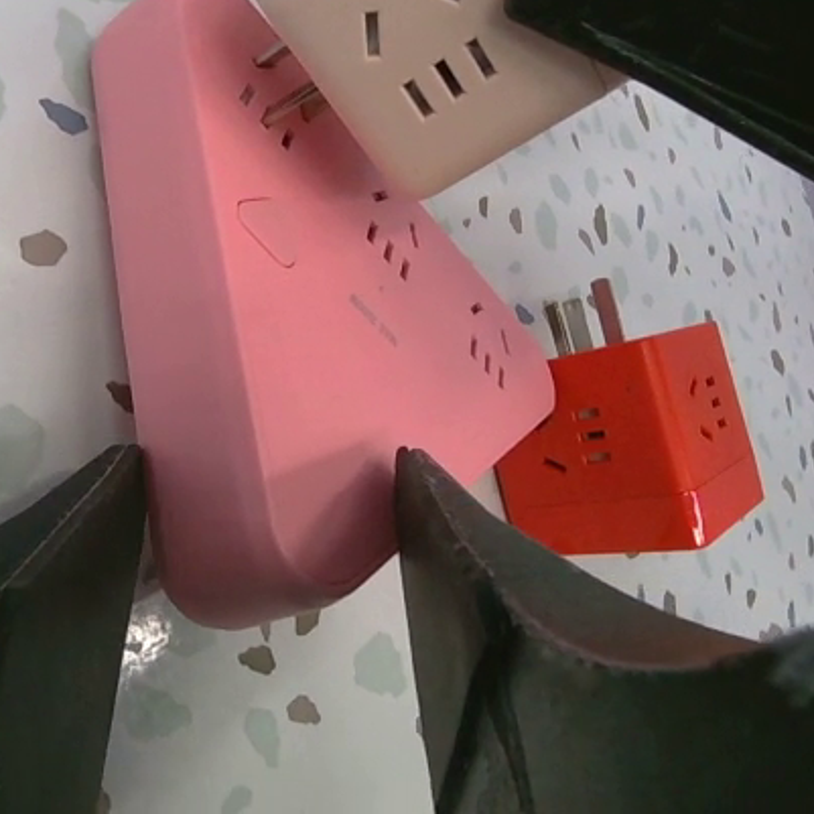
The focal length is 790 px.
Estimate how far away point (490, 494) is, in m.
0.25
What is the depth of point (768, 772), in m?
0.04
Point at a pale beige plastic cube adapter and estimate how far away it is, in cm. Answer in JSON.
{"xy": [441, 23], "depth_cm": 13.3}
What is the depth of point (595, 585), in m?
0.08
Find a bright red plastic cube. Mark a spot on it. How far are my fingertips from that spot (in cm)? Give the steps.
Where the fingertips would meet: pixel (267, 464), depth ≈ 14.8 cm
Bright red plastic cube: pixel (634, 439), depth ≈ 21.7 cm
Ahead = object depth − fingertip depth = 21.7 − 14.8 = 6.9 cm
Right of the fingertips ≈ 9.7 cm
Down from the fingertips ≈ 0.5 cm
Distance = √(ahead² + right² + down²) = √(6.9² + 9.7² + 0.5²) = 11.9 cm
